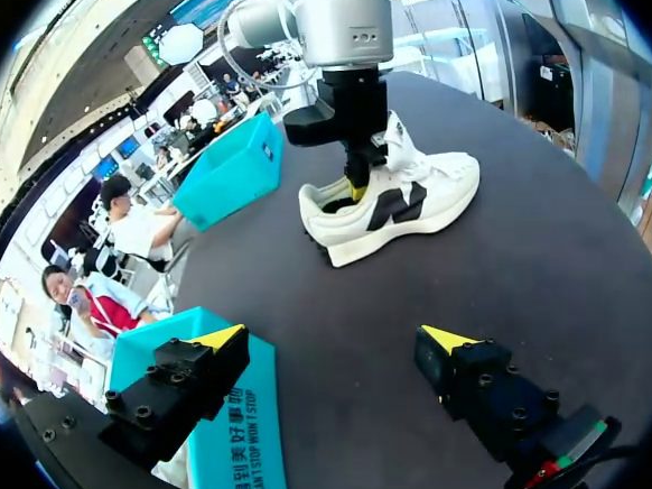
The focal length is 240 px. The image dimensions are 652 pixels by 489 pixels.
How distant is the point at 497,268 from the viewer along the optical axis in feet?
0.806

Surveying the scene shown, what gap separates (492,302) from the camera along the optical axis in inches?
8.95

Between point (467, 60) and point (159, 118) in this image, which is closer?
point (467, 60)

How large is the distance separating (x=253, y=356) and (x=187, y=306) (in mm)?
313

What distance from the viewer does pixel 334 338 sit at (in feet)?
0.973

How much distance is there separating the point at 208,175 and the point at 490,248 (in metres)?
0.618

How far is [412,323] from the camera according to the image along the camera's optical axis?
0.263m

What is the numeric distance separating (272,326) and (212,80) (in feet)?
21.905

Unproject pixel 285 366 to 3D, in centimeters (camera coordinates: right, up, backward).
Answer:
(-5.8, -17.1, -29.9)

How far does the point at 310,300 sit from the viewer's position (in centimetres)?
35.0

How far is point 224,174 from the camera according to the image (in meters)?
0.545

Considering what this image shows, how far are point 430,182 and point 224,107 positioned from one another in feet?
17.984

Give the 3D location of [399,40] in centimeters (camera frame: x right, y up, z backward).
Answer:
(61.9, 175.5, -140.7)

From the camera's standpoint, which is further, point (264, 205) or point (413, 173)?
point (264, 205)

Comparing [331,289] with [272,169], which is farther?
[272,169]

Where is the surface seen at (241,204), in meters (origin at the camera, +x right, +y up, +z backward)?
(-0.235, 0.110, -0.624)

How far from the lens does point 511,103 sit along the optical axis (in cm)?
128.7

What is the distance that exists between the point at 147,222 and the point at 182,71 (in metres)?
5.878

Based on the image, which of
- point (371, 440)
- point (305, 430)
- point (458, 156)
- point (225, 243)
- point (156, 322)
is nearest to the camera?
point (371, 440)

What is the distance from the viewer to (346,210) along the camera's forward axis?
0.310m

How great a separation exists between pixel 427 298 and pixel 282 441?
10.52 inches

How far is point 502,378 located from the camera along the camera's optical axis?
0.163ft

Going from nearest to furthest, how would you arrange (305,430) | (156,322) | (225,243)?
(305,430) < (156,322) < (225,243)
